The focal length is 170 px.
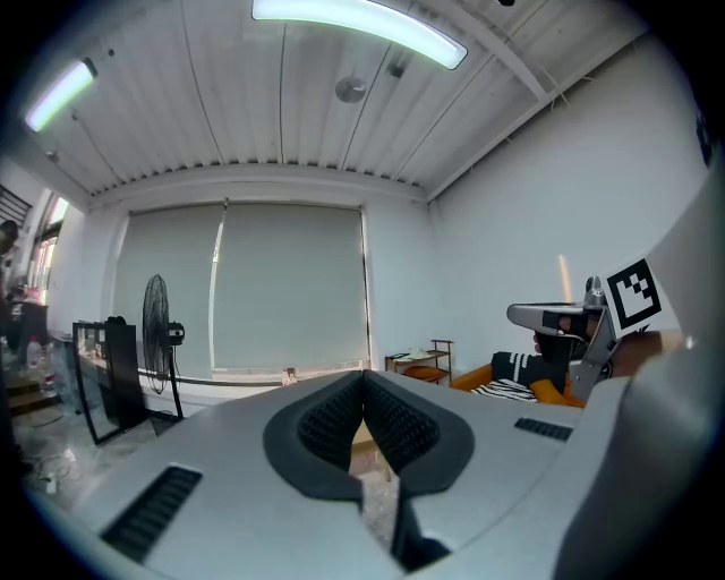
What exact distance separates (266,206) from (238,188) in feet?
1.513

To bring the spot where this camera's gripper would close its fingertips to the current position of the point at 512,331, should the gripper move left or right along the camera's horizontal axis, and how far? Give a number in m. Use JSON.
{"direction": "right", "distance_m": 1.581}

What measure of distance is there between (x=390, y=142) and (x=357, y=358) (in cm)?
270.4

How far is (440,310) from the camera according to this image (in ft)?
7.585

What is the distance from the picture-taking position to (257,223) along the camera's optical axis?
6.400 feet

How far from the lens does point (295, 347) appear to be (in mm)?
1857

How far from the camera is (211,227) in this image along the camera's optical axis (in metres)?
1.743

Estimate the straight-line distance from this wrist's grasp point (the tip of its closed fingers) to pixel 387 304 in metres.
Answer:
1.984

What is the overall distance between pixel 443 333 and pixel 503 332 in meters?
0.839

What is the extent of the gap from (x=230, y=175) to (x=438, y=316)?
3.376 meters

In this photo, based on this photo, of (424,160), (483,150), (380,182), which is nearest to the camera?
(483,150)

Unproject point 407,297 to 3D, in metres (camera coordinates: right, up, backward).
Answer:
(0.575, -0.141, -2.173)

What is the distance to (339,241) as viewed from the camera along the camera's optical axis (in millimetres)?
2259

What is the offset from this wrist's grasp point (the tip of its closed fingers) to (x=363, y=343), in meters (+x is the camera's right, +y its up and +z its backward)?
(-0.005, -0.679, -2.008)

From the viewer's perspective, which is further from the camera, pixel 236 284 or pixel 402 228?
pixel 402 228

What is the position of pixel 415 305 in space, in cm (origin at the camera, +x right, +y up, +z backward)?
(68.8, -24.8, -218.8)

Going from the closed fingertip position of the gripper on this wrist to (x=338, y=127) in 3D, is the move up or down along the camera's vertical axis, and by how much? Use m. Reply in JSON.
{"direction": "up", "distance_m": 1.784}

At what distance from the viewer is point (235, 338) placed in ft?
5.427

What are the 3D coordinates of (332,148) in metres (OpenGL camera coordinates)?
(-0.368, 1.676, -1.741)

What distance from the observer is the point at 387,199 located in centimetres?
239.3

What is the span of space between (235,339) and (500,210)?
339.5 centimetres

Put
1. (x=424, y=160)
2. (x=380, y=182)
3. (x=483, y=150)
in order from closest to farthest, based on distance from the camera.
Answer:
(x=483, y=150)
(x=424, y=160)
(x=380, y=182)

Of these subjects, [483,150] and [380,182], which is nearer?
[483,150]

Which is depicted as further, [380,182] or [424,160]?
[380,182]

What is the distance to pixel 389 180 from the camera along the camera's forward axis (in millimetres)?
2340

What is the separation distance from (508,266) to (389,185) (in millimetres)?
1929

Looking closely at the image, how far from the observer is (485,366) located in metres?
1.556
